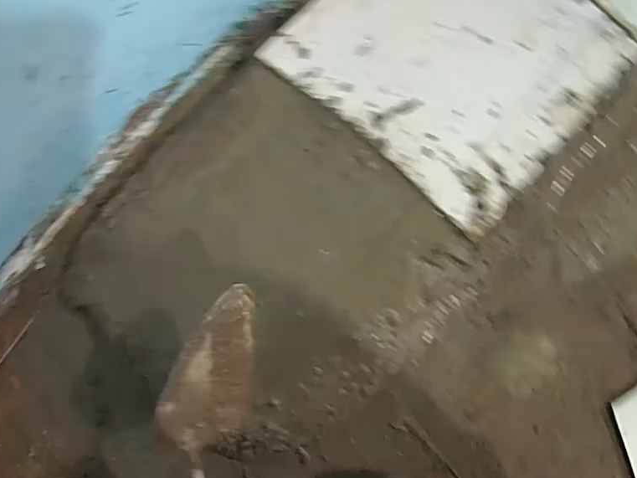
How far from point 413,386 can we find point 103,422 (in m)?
0.424

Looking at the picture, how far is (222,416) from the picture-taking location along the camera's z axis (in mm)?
472

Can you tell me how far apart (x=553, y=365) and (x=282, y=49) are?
0.508m

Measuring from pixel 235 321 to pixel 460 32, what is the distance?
0.452 meters

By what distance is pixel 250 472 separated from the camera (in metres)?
0.600

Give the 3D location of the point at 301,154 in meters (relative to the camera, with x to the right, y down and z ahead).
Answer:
(-0.018, -0.099, 0.601)

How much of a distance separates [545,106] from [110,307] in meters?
0.597

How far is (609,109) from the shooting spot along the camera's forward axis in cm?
58.2

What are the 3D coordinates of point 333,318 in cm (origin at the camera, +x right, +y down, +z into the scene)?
(1.7, 8.9, 57.7)

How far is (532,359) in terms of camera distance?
581 millimetres

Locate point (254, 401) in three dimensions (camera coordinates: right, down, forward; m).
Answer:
(-0.071, 0.183, 0.562)

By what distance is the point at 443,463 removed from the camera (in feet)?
1.895

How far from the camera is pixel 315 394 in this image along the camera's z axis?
1.890 feet

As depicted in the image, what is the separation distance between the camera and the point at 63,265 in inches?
26.11

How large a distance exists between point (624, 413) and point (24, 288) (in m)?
0.844

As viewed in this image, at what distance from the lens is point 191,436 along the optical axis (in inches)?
17.51

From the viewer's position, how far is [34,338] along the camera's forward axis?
2.215 feet
